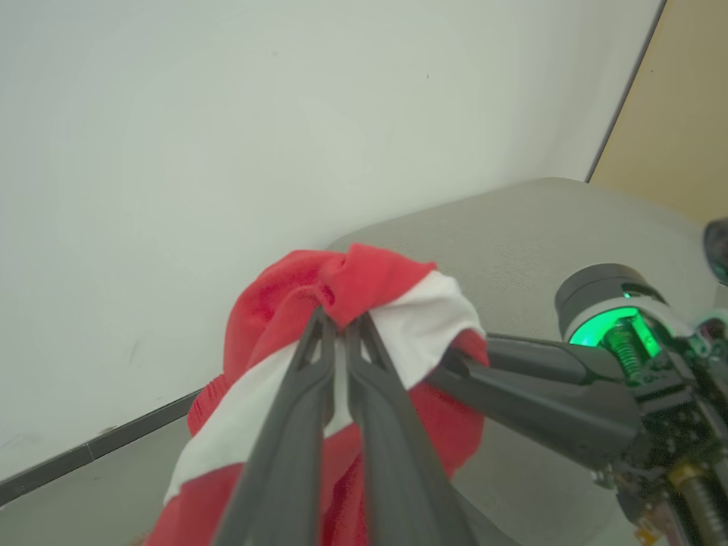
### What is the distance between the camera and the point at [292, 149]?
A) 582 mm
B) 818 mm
A

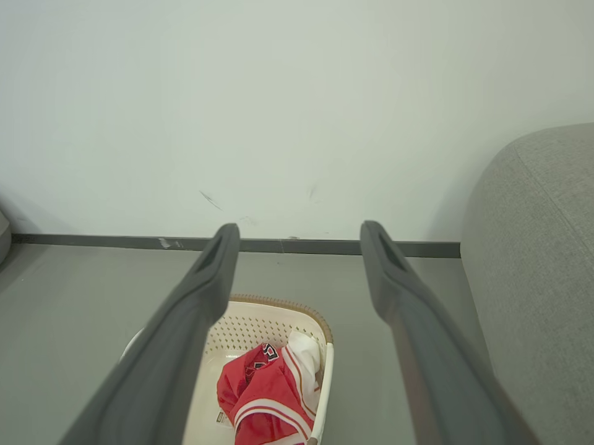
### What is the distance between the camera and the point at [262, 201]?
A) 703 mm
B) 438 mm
A

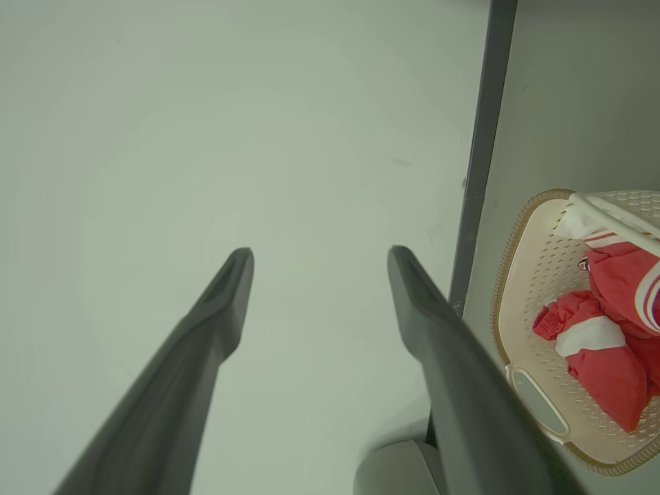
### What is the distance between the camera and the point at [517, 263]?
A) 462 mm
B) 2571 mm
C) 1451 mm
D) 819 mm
A

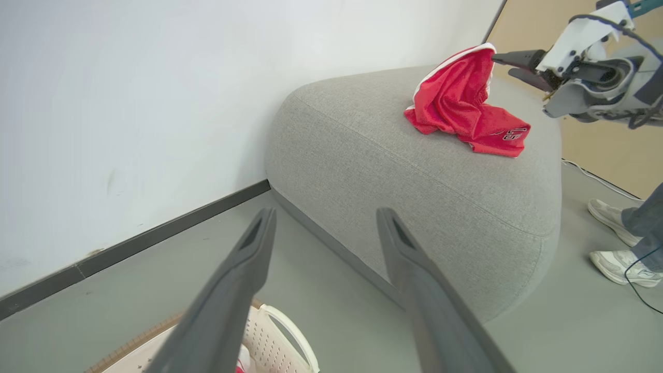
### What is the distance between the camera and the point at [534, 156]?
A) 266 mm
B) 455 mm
B

